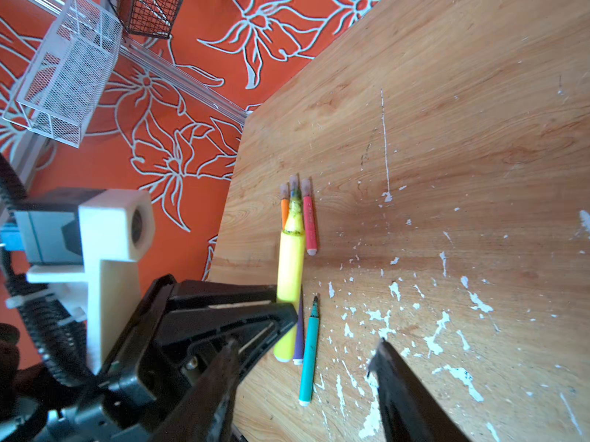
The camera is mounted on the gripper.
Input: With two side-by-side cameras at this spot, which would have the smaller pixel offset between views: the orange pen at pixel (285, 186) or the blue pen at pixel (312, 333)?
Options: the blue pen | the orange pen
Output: the orange pen
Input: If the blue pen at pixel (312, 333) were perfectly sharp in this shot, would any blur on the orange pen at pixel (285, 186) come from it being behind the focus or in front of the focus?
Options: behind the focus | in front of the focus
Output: behind the focus
